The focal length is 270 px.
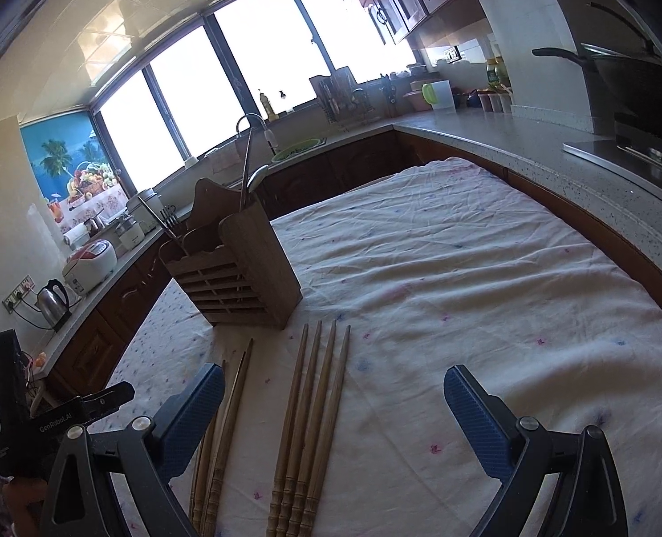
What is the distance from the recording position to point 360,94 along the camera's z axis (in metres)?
1.388

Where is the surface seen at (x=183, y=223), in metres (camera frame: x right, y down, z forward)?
(-0.869, -0.279, 1.444)

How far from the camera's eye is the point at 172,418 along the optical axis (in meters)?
0.067

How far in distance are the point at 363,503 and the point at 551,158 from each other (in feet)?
1.636

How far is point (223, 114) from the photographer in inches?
69.90

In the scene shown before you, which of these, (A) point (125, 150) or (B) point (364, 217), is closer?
(B) point (364, 217)

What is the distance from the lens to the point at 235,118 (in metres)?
1.797

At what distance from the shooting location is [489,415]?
0.068 m

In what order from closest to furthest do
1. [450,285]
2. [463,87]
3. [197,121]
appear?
1. [450,285]
2. [463,87]
3. [197,121]

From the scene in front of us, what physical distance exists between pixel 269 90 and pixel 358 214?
5.853ft

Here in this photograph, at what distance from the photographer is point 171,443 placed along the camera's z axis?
6.0 cm

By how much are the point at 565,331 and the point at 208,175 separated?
85.02 inches

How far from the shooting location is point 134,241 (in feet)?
4.632

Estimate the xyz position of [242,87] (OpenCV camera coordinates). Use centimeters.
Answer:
(-65.8, -137.0, 165.4)

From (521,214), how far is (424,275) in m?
0.179

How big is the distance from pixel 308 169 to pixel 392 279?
1153mm

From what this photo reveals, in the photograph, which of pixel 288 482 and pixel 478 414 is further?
pixel 288 482

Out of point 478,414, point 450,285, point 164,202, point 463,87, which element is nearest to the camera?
point 478,414

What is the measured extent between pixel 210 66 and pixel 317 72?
0.847 m

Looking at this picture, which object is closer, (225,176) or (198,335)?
(198,335)

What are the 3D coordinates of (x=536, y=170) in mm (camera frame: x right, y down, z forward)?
(304, -153, 305)

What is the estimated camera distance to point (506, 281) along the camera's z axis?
227mm

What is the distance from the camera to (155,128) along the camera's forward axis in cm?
174.9
